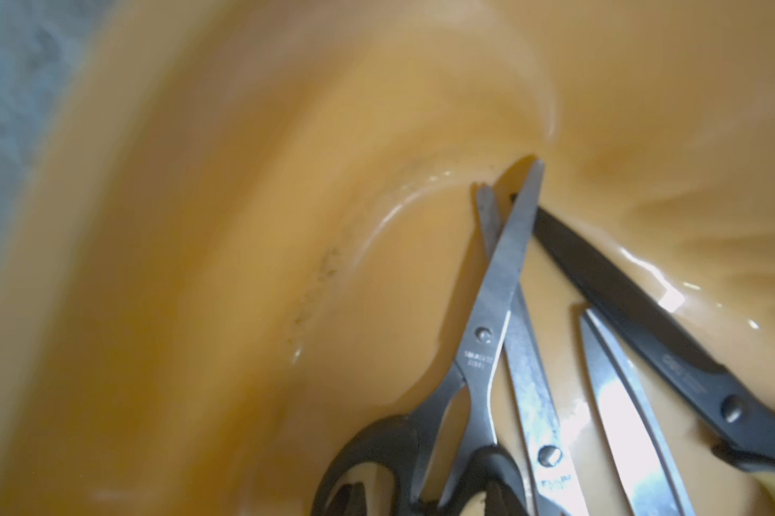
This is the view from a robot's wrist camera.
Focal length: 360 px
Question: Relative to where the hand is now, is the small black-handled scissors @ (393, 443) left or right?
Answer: Left!

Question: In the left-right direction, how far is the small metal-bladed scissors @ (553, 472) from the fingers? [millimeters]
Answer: 34 mm to the right, roughly.

